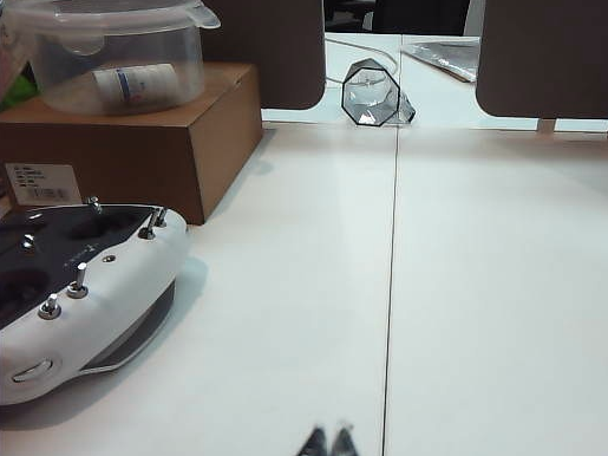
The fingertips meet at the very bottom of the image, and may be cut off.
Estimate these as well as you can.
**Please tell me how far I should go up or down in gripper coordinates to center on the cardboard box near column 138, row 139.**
6.6 cm down

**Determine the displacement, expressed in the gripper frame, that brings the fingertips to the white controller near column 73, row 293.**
16.0 cm to the left; 8.9 cm down; 17.3 cm forward

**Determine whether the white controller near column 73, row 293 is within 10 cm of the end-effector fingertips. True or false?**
False

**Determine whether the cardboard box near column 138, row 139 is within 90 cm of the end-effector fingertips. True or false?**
True

